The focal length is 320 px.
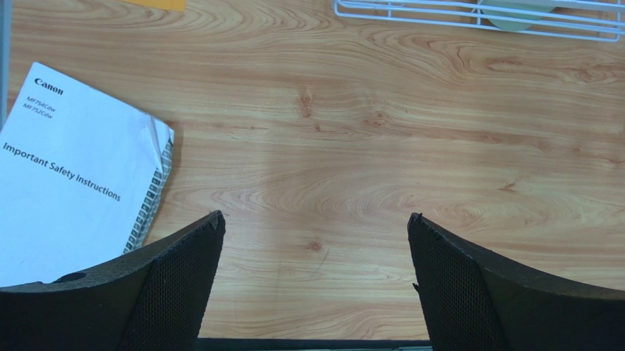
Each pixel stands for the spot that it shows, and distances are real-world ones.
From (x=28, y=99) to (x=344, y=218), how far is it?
37.2cm

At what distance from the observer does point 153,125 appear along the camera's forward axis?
32.8cm

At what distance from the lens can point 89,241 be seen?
1.119 ft

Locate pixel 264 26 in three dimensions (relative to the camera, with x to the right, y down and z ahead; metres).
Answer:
(-0.061, -0.179, 0.370)

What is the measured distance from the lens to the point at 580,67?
418mm

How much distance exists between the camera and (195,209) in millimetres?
367

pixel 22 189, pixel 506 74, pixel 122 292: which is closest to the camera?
pixel 122 292

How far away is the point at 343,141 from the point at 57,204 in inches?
12.82

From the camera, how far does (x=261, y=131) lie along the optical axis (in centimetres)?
37.3

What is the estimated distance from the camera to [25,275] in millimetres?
337

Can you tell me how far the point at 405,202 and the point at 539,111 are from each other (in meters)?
0.218

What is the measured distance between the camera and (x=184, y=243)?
0.104m

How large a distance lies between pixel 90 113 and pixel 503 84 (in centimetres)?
49.4

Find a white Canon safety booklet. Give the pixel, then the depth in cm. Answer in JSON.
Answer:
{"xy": [66, 183], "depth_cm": 34.1}

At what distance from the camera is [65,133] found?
1.115 feet

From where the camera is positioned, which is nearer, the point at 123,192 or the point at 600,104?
the point at 123,192

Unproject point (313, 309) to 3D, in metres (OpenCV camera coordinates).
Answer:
(-0.004, 0.161, 0.387)

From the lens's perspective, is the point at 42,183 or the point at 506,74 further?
the point at 506,74
